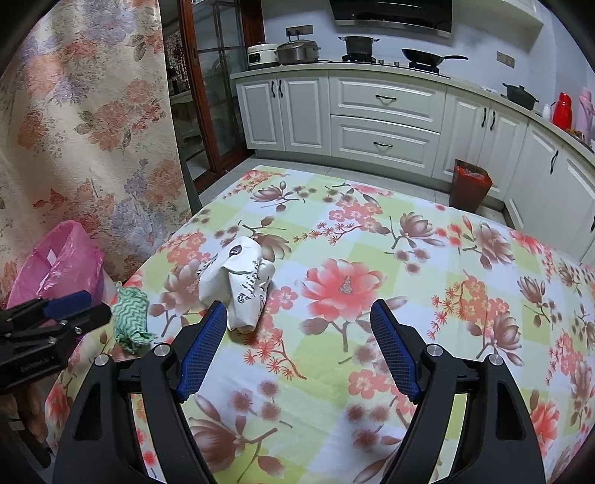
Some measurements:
<question>From this vantage point, how far off is the spot at pixel [237, 160]?
A) 295.7 centimetres B) 187.6 centimetres C) 119.0 centimetres</question>
<answer>B</answer>
<question>From where this photo was taken, how far away is the spot at pixel [125, 236]?
A) 8.6 centimetres B) 40.0 centimetres C) 18.5 centimetres D) 4.0 centimetres</question>
<answer>B</answer>
<question>Say the depth of the spot at pixel [110, 212].
A) 35.5 centimetres B) 76.4 centimetres C) 16.5 centimetres</question>
<answer>A</answer>
<question>Can you tell how far the spot at pixel [427, 190] is from the camera?
A) 80.1 centimetres B) 137.6 centimetres</question>
<answer>B</answer>
<question>For this image, determine the depth of the spot at pixel [184, 377].
A) 3.9 centimetres B) 6.3 centimetres</question>
<answer>B</answer>
<question>Estimate the distance from the camera to the spot at pixel [266, 248].
A) 14.4 centimetres B) 47.7 centimetres C) 86.8 centimetres D) 26.2 centimetres</question>
<answer>D</answer>
<question>Measure the spot at pixel [489, 297] to the spot at pixel [184, 377], straight line.
A) 40.7 centimetres B) 27.2 centimetres C) 18.2 centimetres D) 61.0 centimetres</question>
<answer>B</answer>
